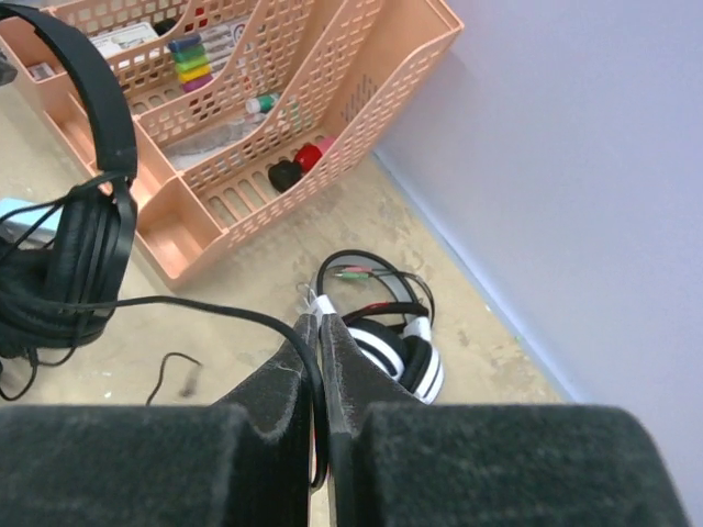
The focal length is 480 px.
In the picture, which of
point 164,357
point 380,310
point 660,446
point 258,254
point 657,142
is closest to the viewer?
point 657,142

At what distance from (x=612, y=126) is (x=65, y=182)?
59.9 cm

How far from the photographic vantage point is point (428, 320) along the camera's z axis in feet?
1.987

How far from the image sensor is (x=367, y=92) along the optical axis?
601mm

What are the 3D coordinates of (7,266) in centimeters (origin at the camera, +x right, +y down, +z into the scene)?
(-20.2, 0.2, 26.6)

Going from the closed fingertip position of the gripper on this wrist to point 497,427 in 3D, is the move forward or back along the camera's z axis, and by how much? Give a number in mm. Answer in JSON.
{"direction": "back", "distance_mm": 116}

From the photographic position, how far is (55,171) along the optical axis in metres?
0.539

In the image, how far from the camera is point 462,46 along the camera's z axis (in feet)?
1.798

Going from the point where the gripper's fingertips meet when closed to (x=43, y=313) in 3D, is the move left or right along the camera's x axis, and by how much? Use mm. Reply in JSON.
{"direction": "left", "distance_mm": 159}

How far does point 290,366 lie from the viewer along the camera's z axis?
0.318 ft

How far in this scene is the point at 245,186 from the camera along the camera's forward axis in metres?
0.626

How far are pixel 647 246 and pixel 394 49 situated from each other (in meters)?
0.349

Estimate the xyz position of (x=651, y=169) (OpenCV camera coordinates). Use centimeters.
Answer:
(29.5, -9.2, 48.5)

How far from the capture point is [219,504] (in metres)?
0.030

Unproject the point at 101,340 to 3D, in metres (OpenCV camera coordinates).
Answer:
(-0.271, 0.084, 0.498)

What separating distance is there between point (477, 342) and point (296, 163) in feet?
1.165

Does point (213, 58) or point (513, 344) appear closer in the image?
point (213, 58)

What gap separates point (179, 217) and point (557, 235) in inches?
18.20

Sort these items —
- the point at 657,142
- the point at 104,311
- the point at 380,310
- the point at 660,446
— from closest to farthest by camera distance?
1. the point at 104,311
2. the point at 657,142
3. the point at 380,310
4. the point at 660,446

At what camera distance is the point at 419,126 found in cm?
65.4

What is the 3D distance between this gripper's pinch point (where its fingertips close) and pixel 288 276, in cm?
46.6

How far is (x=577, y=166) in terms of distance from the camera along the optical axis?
53.5 cm

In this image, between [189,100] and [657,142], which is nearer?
[657,142]

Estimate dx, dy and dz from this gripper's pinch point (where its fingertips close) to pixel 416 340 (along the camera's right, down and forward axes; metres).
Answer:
(0.085, 0.072, 0.407)

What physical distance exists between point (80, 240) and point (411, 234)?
0.522m

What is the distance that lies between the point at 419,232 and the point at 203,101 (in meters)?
0.347

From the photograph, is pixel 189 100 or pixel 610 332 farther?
pixel 610 332
